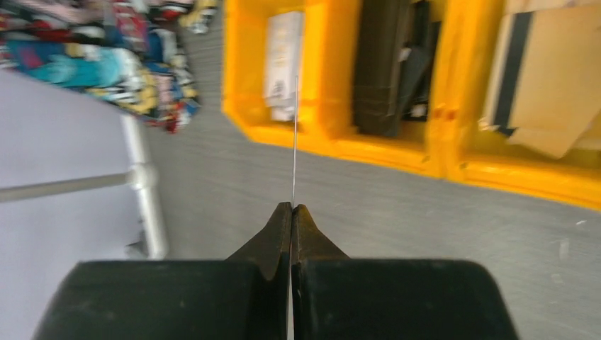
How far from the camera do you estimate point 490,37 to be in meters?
0.220

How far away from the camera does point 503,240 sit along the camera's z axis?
27.0cm

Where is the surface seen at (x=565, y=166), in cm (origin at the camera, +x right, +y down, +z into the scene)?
(19.3, -0.6, 21.8)

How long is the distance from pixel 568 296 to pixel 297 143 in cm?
27.7

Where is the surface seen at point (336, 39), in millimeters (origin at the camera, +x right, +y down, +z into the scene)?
(36, -123, 279)

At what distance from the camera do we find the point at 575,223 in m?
0.239

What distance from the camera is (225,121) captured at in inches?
18.84

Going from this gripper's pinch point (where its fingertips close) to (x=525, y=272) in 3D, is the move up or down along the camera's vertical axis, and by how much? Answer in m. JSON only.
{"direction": "down", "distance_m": 0.068}

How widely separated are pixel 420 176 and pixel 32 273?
0.783m

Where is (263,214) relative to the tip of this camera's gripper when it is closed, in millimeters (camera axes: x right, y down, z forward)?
(-47, 43, 308)

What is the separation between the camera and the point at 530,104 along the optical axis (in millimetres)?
229

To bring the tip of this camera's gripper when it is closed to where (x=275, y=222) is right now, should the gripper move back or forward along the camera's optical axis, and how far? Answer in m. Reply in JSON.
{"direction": "back", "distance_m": 0.035}

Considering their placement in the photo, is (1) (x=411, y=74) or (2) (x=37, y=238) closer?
(1) (x=411, y=74)

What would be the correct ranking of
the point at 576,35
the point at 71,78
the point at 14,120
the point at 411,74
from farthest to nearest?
the point at 14,120, the point at 71,78, the point at 411,74, the point at 576,35

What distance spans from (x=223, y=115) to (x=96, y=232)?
0.493 metres

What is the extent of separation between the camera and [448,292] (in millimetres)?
32

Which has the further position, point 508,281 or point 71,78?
point 71,78

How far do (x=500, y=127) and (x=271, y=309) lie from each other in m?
0.260

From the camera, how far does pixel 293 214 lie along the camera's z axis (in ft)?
0.414

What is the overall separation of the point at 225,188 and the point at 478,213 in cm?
36.0

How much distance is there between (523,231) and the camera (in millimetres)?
260

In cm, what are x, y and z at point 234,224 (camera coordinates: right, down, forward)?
(-10.2, 8.2, 50.1)

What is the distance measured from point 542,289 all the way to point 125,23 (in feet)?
2.144

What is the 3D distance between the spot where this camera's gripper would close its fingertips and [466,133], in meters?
0.162

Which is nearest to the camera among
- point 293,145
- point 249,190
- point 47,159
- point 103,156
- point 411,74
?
point 411,74

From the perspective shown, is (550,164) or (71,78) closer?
(550,164)

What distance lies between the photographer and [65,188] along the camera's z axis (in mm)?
524
